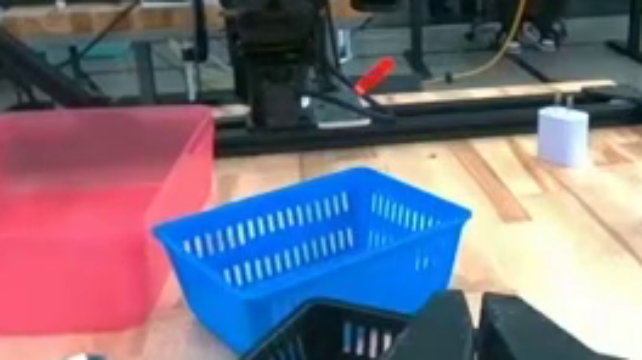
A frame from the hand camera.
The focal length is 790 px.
From the lens, point [57, 35] is about 1.713 meters away.
A straight line from point [482, 74] to point [295, 259] would be 3.930 meters long.
Seen from the camera, point [295, 259] lies at a depth of 0.516 meters.
Comparing point [6, 169] and point [482, 74], the smaller distance from the camera belongs to point [6, 169].
